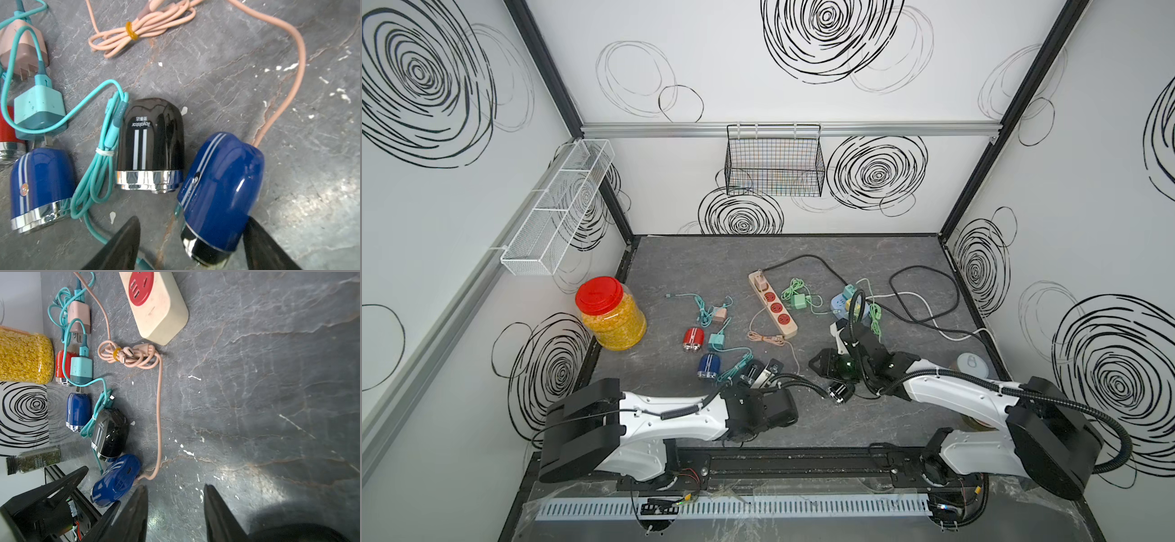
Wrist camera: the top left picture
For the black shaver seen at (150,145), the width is five centimetres.
